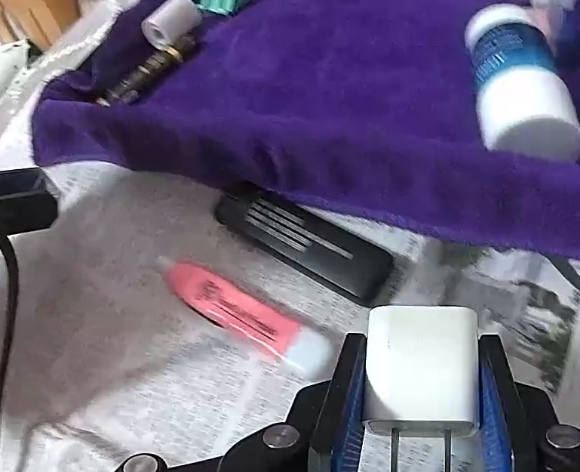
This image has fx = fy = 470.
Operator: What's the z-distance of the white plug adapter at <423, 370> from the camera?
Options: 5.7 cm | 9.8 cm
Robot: 9.8 cm
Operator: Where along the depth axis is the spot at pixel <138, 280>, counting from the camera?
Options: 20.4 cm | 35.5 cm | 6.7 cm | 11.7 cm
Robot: 20.4 cm
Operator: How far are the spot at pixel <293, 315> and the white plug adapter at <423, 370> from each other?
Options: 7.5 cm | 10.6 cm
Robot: 7.5 cm
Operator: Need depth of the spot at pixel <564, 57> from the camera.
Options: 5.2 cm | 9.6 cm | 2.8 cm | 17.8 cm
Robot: 17.8 cm
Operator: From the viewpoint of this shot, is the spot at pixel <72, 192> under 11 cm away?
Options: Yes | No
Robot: No
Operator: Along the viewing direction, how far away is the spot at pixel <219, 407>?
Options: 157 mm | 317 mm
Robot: 157 mm
